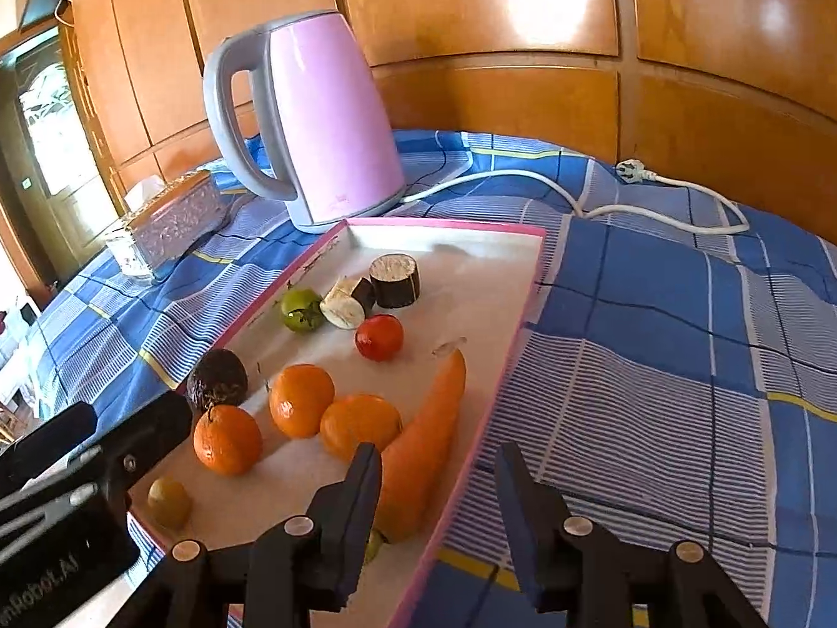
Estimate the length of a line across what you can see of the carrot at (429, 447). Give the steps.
Real span ≈ 2.4 cm
Edge pixels: (398, 435), (448, 455)
Apparent span = √((448 - 398)² + (455 - 435)²) = 54 px
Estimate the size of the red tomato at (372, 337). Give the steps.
Real span ≈ 2.9 cm
Edge pixels: (355, 337), (403, 337)
Apparent span = 403 - 355 = 48 px
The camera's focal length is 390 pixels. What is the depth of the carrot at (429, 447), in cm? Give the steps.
Distance = focal length · real span / apparent span = 390 · 2.4 / 54 = 17.3 cm
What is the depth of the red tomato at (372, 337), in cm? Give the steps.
Distance = focal length · real span / apparent span = 390 · 2.9 / 48 = 23.6 cm
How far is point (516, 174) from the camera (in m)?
0.421
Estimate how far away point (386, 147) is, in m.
0.365
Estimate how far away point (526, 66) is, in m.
0.370
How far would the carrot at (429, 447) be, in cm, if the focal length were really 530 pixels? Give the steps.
Distance = focal length · real span / apparent span = 530 · 2.4 / 54 = 23.6 cm
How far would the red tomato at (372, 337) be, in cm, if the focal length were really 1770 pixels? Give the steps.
Distance = focal length · real span / apparent span = 1770 · 2.9 / 48 = 106.9 cm
